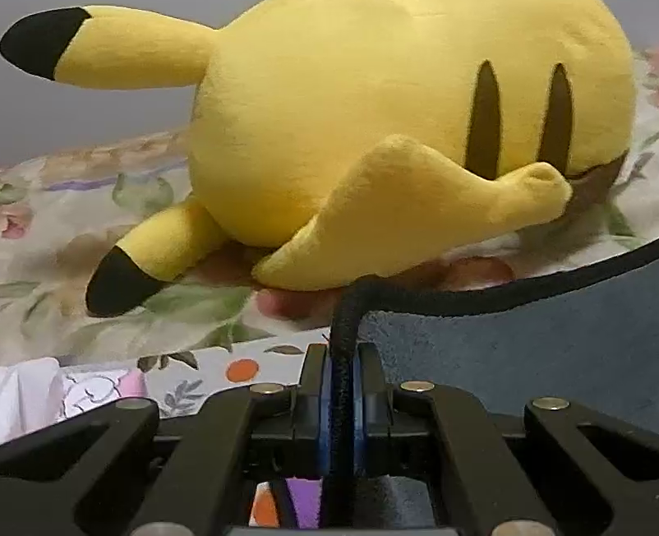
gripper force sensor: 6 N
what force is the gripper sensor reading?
the gripper force sensor reads 6 N.
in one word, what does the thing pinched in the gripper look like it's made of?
fabric
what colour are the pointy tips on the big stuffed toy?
black
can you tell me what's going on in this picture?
a gripper is holding the edge of a grey-blue piece with dark trim. behind it, a big yellow plush toy with two brown stripes is lying on its side on a flowery cover. a plain grey wall shows at the back.
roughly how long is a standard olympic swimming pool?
50 metres
Checking: how far is the spot at pixel [570, 442] from my camera right now?
Around 0.081 m.
